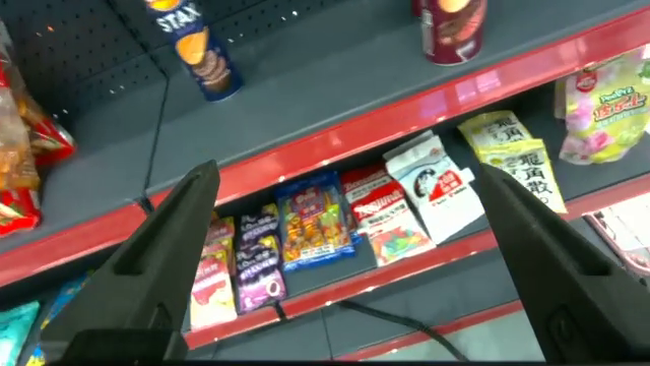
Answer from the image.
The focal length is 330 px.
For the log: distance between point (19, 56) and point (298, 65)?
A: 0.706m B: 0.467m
B

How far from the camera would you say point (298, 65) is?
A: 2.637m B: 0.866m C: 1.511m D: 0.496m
D

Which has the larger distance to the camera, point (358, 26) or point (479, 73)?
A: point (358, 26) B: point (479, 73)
A

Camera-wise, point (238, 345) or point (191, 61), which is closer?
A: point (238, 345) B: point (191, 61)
B

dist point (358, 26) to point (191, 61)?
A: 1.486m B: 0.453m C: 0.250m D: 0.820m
C

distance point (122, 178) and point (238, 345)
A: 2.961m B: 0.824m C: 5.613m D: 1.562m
B

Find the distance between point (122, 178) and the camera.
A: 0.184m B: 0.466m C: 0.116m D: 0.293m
B

